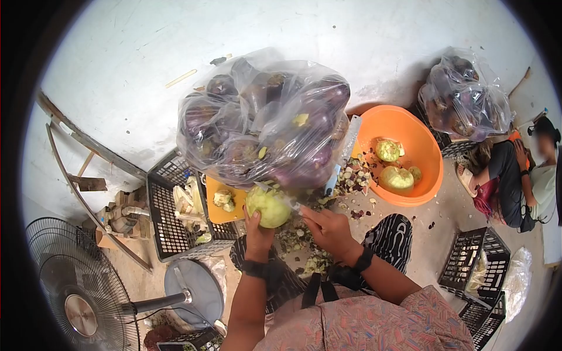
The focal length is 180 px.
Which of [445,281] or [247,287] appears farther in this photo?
[445,281]

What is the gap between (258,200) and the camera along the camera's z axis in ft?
1.215

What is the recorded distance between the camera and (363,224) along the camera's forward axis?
2.671ft

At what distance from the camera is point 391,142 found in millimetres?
835

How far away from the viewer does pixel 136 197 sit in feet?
2.923

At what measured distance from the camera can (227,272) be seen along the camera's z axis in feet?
2.525

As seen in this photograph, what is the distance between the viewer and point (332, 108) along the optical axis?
38.1cm

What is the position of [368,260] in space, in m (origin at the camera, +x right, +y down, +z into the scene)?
(0.147, 0.154, 0.326)

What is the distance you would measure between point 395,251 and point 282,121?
0.435 meters

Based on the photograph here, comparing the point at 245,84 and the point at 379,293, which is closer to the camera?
the point at 379,293

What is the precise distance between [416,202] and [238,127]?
0.720 m

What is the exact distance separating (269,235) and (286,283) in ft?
0.480

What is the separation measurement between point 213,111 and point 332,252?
42.9 centimetres

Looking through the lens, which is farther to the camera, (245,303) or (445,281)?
(445,281)

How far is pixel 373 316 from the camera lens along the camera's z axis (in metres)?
0.204

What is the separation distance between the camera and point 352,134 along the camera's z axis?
24.67 inches

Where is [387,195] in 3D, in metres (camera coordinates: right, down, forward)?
(0.356, 0.040, 0.648)

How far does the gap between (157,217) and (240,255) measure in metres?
0.566

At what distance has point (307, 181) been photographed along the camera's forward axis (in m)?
0.518

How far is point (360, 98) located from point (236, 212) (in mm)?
816

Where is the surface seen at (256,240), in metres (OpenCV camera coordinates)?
(-0.089, 0.120, 0.379)

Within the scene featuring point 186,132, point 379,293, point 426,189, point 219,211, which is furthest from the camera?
point 426,189

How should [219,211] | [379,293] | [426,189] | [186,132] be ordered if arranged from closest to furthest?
[379,293], [186,132], [219,211], [426,189]
